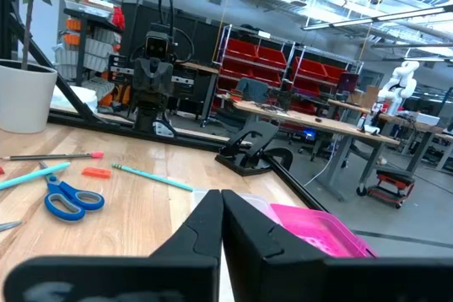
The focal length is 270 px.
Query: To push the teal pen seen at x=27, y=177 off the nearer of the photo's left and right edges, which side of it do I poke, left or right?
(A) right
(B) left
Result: (A) right
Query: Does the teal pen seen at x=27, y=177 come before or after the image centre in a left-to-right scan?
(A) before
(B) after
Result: (A) before
